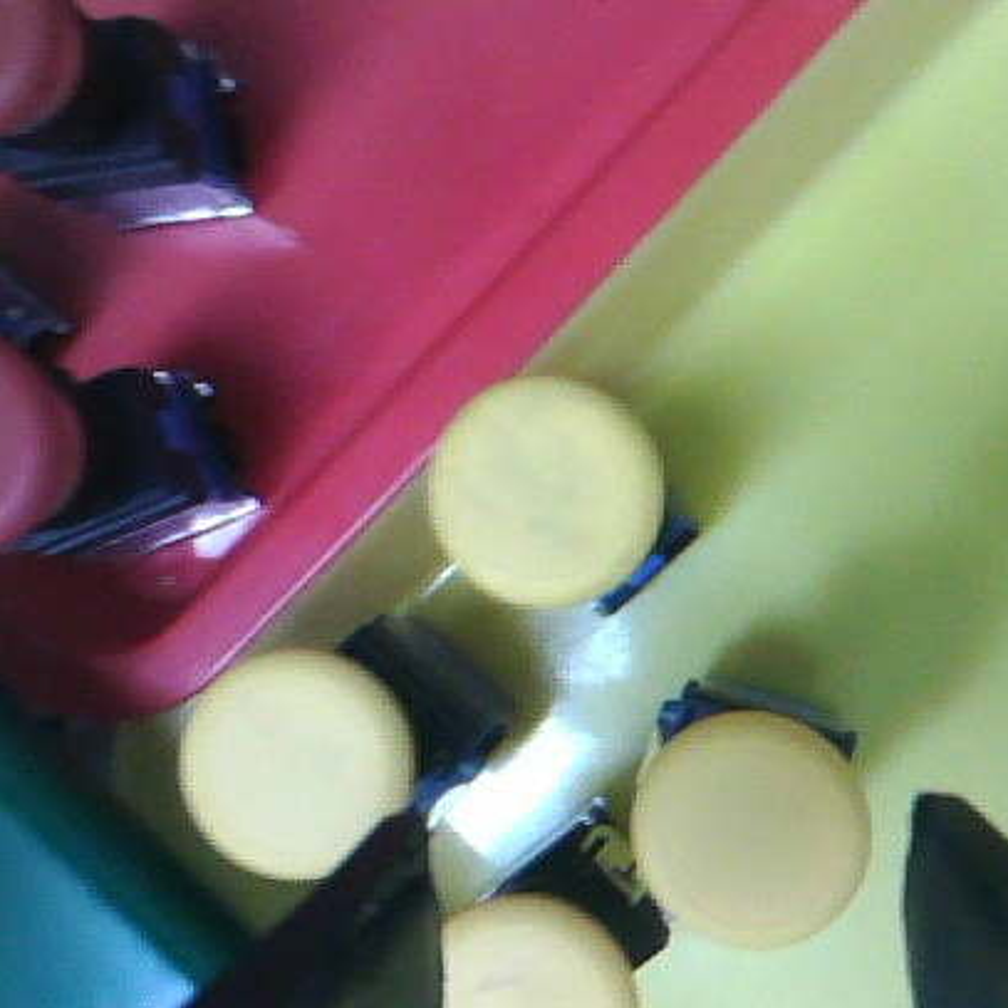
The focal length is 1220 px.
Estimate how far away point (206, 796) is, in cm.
20.1
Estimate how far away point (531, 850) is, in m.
0.274
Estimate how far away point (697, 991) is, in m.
0.270
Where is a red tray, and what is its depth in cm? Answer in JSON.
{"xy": [464, 159], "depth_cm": 27.1}
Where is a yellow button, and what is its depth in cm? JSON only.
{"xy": [300, 736], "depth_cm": 19.9}
